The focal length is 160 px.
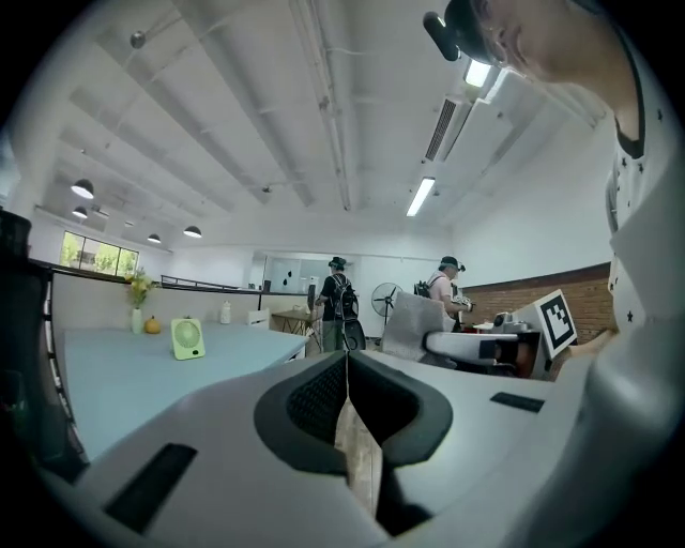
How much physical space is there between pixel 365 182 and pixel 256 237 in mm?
3451

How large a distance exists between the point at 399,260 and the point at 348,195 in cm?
203.3

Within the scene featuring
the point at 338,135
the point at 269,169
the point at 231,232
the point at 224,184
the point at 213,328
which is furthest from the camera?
the point at 231,232

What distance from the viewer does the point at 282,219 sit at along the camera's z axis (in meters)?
4.478

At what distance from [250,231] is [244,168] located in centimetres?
193.9

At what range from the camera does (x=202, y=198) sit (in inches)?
141.53

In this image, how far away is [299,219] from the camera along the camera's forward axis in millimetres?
4434

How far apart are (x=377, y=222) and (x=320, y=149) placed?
2.308 m

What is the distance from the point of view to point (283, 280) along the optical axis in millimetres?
5690

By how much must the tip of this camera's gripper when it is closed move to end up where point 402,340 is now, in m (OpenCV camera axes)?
(0.059, 0.024, 0.057)

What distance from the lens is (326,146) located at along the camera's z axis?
2.213 meters

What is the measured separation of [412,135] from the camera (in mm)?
1886

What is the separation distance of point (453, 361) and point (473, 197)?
4.028 metres

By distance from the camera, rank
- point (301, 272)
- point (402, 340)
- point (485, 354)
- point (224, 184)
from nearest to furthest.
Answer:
point (485, 354), point (402, 340), point (224, 184), point (301, 272)

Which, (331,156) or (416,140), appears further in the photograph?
(331,156)

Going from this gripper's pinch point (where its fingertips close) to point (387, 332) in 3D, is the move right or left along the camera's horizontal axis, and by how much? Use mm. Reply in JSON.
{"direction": "right", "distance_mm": 43}

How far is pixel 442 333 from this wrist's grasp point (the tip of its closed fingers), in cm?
10.8

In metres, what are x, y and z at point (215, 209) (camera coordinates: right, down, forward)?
(-4.200, -2.059, 4.298)

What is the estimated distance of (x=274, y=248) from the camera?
14.300 ft

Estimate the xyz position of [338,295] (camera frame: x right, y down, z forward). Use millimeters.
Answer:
(-59, 306, 2009)

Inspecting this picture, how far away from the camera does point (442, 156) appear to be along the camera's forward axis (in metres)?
1.566

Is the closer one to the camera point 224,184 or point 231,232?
point 224,184

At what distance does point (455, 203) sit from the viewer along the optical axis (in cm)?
312.2

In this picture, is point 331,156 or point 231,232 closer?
point 331,156

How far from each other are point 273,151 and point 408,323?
345.0 cm

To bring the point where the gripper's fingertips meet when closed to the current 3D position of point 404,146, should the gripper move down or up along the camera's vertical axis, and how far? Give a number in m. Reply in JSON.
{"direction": "up", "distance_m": 2.081}

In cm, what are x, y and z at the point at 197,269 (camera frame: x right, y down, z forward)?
(-490.4, -8.4, 433.6)
